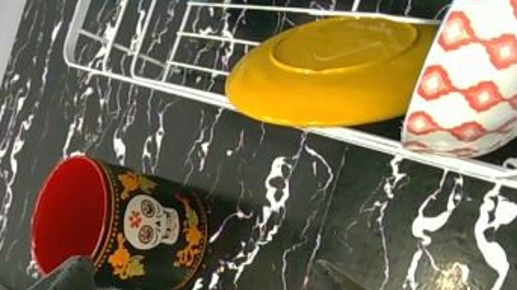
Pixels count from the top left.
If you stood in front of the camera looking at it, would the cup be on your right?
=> yes
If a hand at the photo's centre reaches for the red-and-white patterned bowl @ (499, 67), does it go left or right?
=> right
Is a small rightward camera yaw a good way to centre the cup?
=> no
